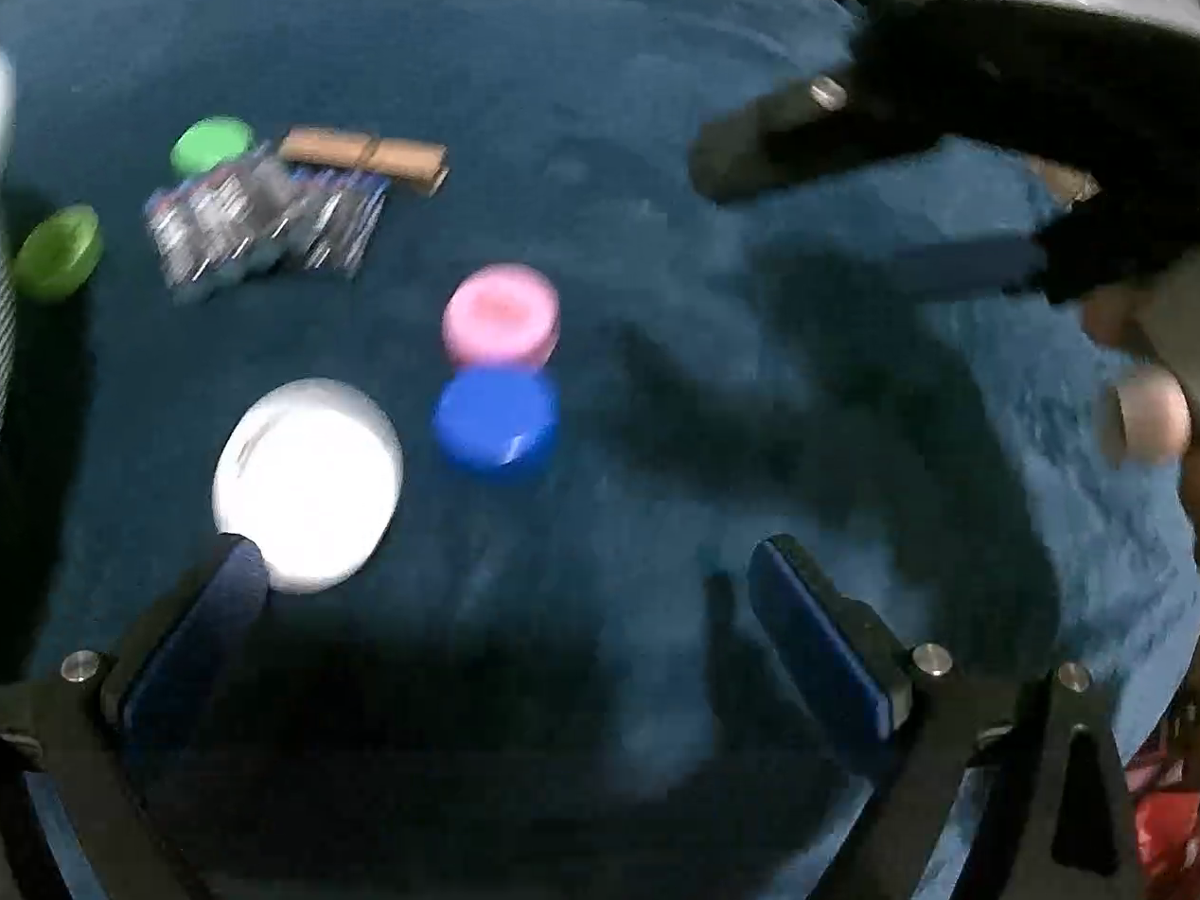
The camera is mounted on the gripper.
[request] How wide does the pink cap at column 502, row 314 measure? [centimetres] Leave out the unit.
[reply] 3.1
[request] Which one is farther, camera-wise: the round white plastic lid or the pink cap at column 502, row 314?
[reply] pink cap
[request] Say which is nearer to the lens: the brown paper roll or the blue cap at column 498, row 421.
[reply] blue cap
